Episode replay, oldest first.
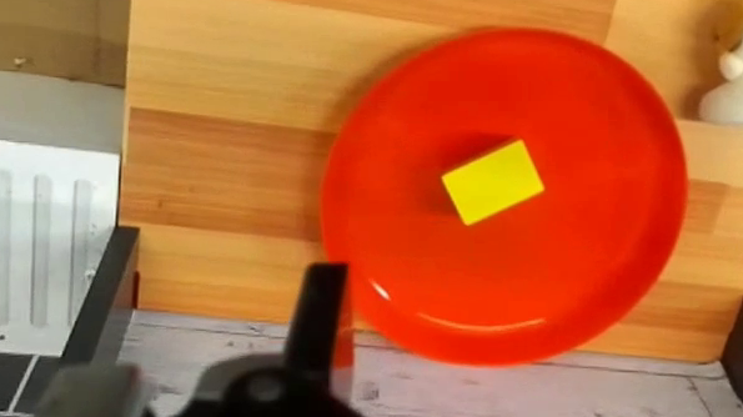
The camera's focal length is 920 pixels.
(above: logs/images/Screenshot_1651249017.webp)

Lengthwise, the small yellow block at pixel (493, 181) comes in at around 4.4 cm.
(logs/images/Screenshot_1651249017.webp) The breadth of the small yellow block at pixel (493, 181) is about 3.0 cm.
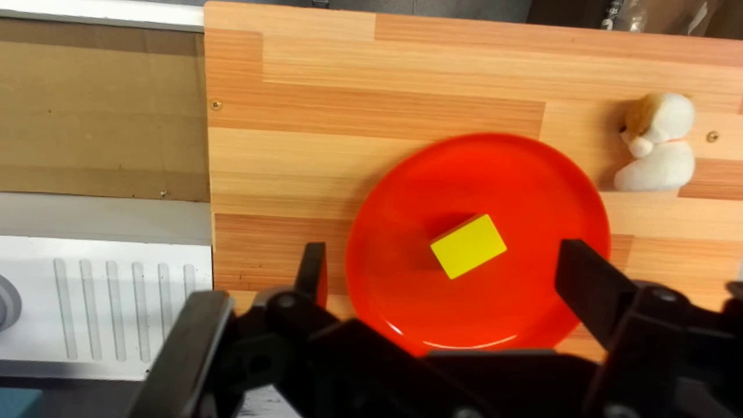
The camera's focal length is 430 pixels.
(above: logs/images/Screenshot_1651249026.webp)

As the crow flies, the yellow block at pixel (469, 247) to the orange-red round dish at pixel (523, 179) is 6.2 cm.
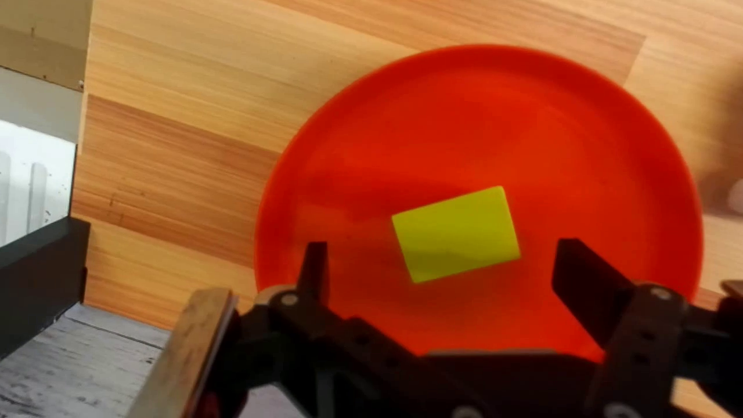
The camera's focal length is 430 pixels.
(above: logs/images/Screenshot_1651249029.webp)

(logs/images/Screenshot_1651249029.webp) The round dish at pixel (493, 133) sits 18.7 cm from the camera.
